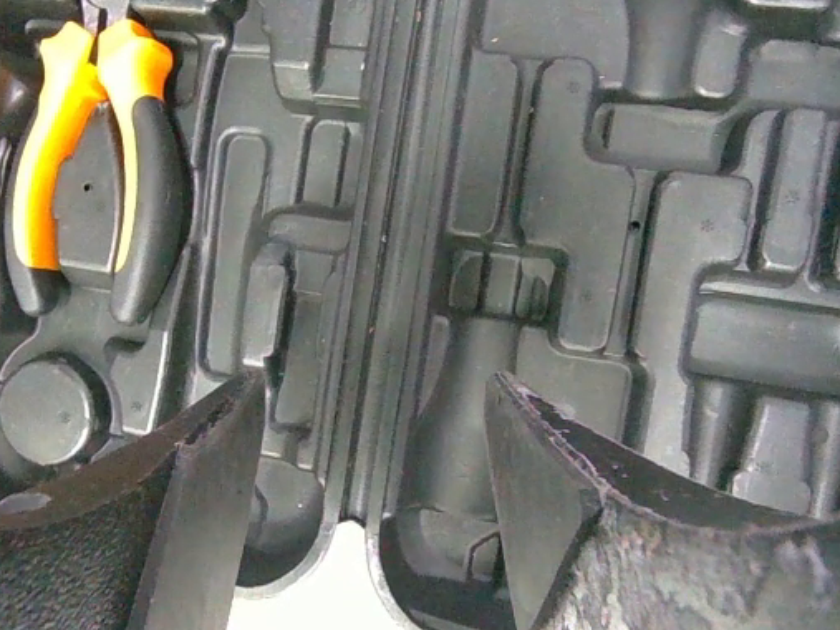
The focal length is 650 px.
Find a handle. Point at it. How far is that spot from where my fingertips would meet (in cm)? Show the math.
Where the fingertips would meet: at (372, 387), depth ≈ 14.9 cm
Handle: at (135, 62), depth ≈ 19.6 cm
Forward = object depth - fingertip depth = 19.6 - 14.9 = 4.7 cm
Right of the fingertips ≈ -7.2 cm
Down from the fingertips ≈ -9.3 cm
Total distance = √(forward² + right² + down²) = √(4.7² + (-7.2)² + (-9.3)²) = 12.7 cm
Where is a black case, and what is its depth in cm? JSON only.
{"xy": [565, 145], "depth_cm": 17.5}
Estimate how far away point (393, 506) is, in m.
0.183
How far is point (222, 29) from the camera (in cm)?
20.3
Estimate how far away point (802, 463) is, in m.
0.165
